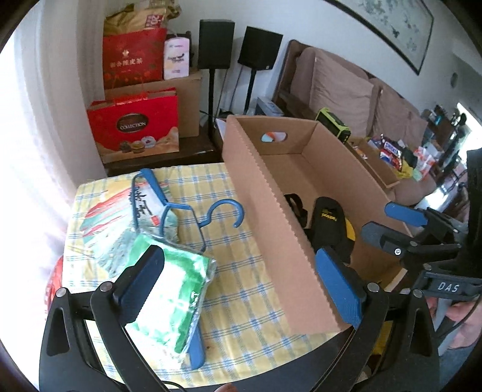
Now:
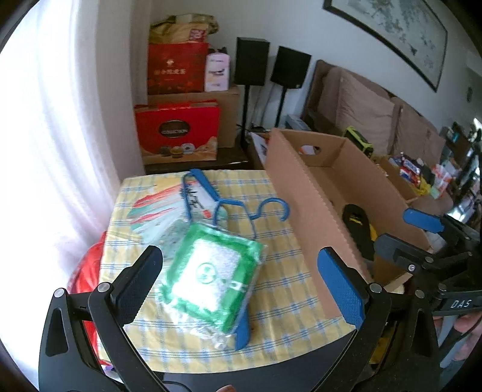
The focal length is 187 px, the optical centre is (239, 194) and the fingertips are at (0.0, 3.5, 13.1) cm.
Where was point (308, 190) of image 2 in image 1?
[264, 187]
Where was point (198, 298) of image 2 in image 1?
[148, 317]
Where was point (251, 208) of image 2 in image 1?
[205, 209]
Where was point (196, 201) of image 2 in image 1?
[145, 207]
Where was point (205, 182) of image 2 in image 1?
[154, 183]
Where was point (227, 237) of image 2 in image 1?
[172, 251]
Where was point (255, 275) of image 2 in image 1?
[204, 292]
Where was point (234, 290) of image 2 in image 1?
[181, 310]
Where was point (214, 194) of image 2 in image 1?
[163, 197]
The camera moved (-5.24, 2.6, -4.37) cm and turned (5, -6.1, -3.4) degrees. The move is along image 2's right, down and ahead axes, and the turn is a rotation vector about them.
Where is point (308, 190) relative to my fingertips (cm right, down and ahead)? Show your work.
Same point in image 1: (264, 187)
Lens distortion: too large to triangulate
Estimated depth ≈ 28.8 cm
Right of the camera ≈ 11.2 cm
Down from the camera ≈ -0.8 cm
From the fingertips = (right, down, depth) − fingertips = (11.2, -0.8, 28.8) − (0.0, 3.5, 13.1) = (11.2, -4.3, 15.7) cm
Between the fingers? no
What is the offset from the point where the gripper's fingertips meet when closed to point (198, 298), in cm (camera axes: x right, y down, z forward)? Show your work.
Same point in image 1: (148, 317)
Lens distortion: too large to triangulate
Estimated depth ≈ 22.2 cm
Right of the camera ≈ -5.5 cm
Down from the camera ≈ 14.1 cm
From the fingertips = (right, down, depth) − fingertips = (-5.5, 14.1, 22.2) − (0.0, 3.5, 13.1) = (-5.5, 10.6, 9.1) cm
Between the fingers? no
